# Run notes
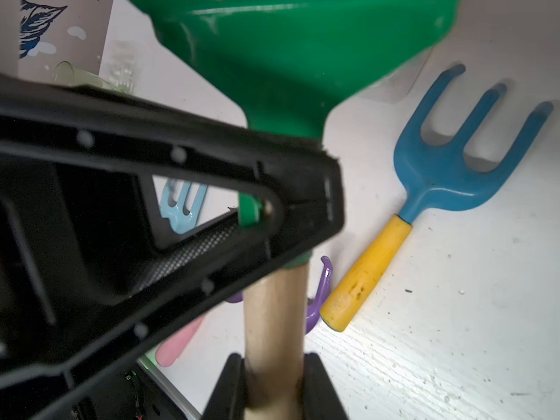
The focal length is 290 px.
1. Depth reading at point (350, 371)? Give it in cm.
approx. 26.2 centimeters
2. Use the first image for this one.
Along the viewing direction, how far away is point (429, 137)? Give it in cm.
approx. 23.3 centimeters
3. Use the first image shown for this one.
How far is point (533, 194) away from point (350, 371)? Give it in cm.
approx. 18.8 centimeters
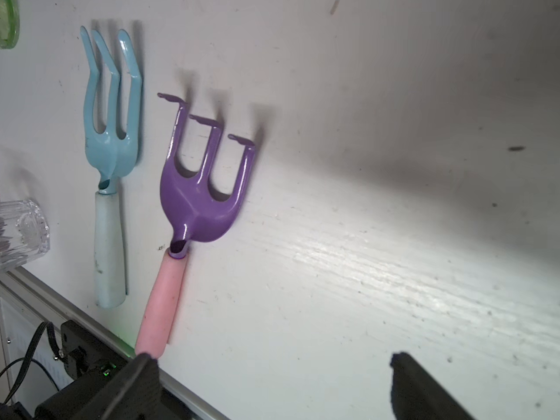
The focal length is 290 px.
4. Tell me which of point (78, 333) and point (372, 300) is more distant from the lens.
point (78, 333)
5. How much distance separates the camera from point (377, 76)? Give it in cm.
approx. 14.4 centimeters
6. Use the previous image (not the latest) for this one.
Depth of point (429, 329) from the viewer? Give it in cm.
approx. 23.4 centimeters
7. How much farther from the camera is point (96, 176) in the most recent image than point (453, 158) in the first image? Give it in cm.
5.3 centimeters
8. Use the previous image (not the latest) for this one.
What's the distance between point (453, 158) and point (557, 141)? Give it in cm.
approx. 6.1 centimeters
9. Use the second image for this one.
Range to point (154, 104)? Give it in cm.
approx. 21.4 centimeters
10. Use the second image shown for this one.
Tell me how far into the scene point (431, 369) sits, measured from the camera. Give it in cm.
approx. 16.2 centimeters
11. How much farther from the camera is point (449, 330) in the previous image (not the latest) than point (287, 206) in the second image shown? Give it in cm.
4.8 centimeters
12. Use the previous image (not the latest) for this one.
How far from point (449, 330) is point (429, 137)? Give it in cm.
approx. 13.7 centimeters
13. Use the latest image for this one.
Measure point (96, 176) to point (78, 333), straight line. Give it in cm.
approx. 17.7 centimeters
